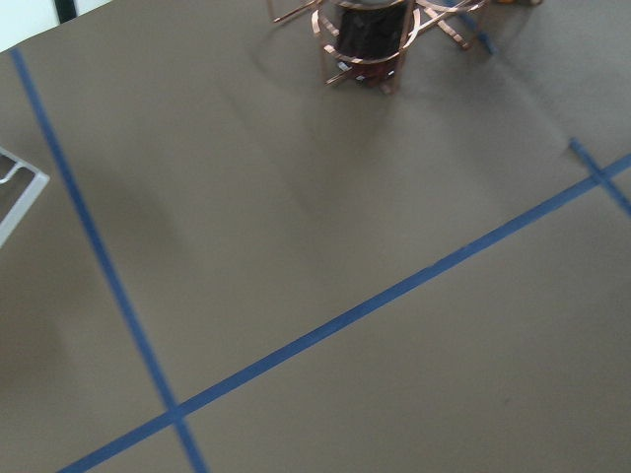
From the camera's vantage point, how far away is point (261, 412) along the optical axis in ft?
1.141

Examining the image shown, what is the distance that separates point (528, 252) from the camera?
36.9 cm

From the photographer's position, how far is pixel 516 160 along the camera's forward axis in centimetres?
39.2

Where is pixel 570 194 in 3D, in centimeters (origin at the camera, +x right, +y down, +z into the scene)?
(21.1, -3.7, 38.0)

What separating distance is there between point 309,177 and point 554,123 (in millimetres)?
219

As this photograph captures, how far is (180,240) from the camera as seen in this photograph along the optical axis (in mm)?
391

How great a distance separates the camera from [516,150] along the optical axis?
15.55 inches

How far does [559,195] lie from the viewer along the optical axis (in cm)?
38.0

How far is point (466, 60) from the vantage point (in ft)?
1.390

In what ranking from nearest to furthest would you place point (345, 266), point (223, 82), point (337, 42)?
1. point (345, 266)
2. point (337, 42)
3. point (223, 82)

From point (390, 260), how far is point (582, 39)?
27.8 cm

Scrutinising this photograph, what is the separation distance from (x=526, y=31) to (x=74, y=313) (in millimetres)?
476

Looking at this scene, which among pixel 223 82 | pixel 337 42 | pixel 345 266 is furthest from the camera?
pixel 223 82

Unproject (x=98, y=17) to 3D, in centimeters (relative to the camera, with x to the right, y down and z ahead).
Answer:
(-22.3, -22.7, 46.7)

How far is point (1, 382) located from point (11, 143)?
21.8cm

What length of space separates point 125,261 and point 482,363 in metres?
0.300

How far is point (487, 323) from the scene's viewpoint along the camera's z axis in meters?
0.354

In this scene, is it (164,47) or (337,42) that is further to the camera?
(164,47)

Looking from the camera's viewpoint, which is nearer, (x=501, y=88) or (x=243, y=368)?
(x=243, y=368)

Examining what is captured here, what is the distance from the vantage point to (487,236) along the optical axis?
37.5 cm

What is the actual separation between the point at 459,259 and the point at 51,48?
0.444 metres

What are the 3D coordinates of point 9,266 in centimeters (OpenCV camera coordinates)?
(-26.4, 2.4, 39.4)
